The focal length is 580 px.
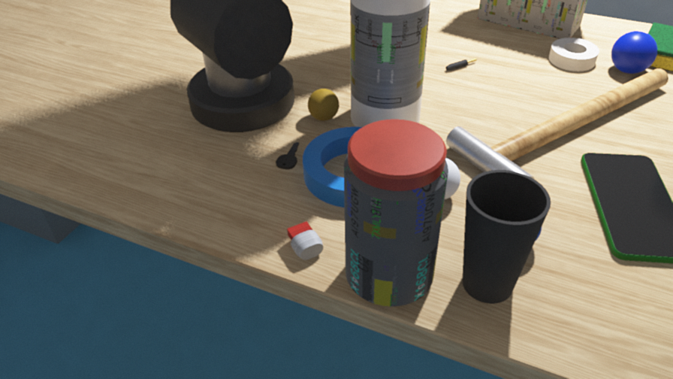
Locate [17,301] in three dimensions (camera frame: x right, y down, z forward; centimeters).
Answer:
(-86.5, 30.3, 156.4)

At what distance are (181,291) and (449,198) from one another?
44.80 inches

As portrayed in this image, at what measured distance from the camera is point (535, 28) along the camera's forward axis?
0.897m

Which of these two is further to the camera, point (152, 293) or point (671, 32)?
point (152, 293)

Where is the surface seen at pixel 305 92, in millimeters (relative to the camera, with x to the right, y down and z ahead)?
(-42, -131, 782)

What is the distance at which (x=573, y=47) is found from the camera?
0.838m

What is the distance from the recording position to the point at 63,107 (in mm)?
766

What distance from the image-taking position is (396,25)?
608 millimetres

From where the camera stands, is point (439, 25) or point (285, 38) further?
point (439, 25)

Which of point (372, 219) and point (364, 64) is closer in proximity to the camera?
point (372, 219)

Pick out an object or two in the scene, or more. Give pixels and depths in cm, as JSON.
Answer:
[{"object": "jar", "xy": [393, 210], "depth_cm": 42.7}, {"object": "cup", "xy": [499, 239], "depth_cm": 44.7}, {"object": "plug", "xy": [459, 64], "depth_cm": 81.6}, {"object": "phone", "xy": [632, 206], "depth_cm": 58.8}]

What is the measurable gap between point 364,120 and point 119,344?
106.4cm

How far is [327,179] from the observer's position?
23.86 inches

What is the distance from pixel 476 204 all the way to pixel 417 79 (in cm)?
22.7

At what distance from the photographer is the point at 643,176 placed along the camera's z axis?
2.046 feet

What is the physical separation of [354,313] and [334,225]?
0.102 meters

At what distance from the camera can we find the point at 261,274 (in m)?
0.547

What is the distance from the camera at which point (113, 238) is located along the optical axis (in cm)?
173.8
